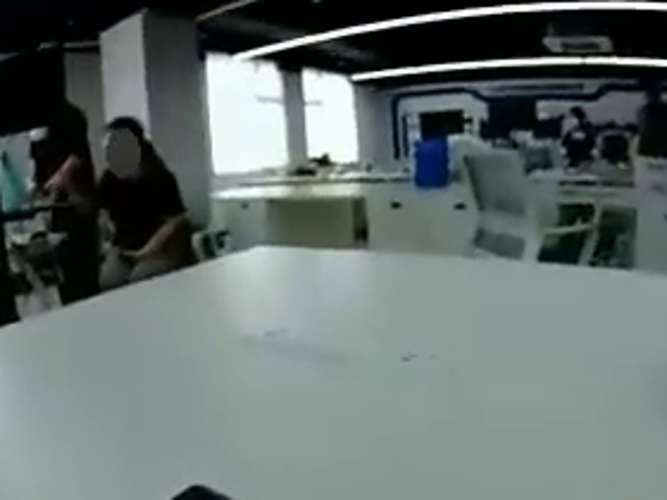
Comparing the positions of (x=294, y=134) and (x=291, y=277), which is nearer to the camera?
(x=291, y=277)

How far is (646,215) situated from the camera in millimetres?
2174

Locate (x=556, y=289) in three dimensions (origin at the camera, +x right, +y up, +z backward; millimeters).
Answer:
(398, -65, -833)

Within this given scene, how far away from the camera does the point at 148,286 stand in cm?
99.4

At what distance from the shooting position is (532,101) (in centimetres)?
504.4

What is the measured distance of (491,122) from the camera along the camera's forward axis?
17.192 ft

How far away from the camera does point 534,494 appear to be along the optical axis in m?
0.32

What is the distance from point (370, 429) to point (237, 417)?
0.13m

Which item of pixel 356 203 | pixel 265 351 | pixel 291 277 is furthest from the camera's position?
pixel 356 203

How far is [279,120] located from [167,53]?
1.68 metres

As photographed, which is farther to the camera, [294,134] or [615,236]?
[294,134]

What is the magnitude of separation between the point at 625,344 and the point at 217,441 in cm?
51.1

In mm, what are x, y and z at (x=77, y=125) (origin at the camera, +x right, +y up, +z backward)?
(-1278, 657, -2259)

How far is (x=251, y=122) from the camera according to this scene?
4802 millimetres

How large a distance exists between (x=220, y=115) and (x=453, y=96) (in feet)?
8.56

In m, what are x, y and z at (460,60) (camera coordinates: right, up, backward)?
(1.456, 2.113, -5.226)

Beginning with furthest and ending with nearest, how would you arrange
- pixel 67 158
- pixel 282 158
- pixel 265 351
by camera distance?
1. pixel 282 158
2. pixel 67 158
3. pixel 265 351

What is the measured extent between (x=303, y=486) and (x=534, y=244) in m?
1.84

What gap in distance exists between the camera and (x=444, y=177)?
329.9 cm

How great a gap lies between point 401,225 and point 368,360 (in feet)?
7.33

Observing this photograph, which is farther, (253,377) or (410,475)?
(253,377)

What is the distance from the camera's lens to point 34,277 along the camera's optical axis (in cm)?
203.0

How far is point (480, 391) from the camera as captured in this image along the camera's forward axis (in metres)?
0.49
